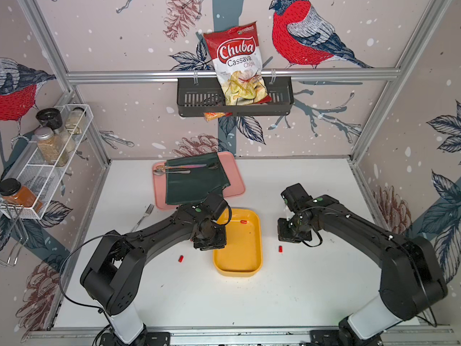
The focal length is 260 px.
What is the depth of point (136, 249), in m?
0.48
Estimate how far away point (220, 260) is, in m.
0.91
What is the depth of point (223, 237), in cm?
79.2
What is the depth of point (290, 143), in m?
1.24
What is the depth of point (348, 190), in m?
1.11
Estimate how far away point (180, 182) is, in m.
1.14
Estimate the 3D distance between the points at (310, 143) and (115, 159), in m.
0.93
